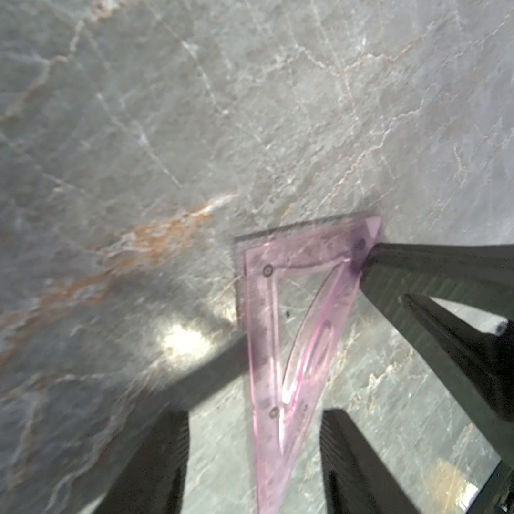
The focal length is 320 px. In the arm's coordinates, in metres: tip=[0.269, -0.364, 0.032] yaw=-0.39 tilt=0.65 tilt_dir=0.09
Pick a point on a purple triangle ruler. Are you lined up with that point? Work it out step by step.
Purple triangle ruler: at (288, 381)
Where the gripper would land if lowered straight down: (226, 403)
Offset right in the picture: about 0.026 m
Offset up in the picture: about -0.001 m
Picture right, in the arm's axes = (cos(yaw), sin(yaw)) = (cos(-0.39), sin(-0.39)) = (0.925, -0.380)
Picture up, in the arm's axes = (-sin(yaw), cos(yaw)) = (0.380, 0.925)
Move = offset right * picture right + offset up * picture up = 0.026 * (0.925, -0.380) + (-0.001) * (0.380, 0.925) = (0.024, -0.011) m
Target = tip + move = (0.269, -0.364) + (0.024, -0.011) = (0.293, -0.375) m
Length of the move = sqrt(0.024^2 + (-0.011)^2) = 0.026 m
Lined up (within 0.02 m)? 0.026 >= 0.02, so no
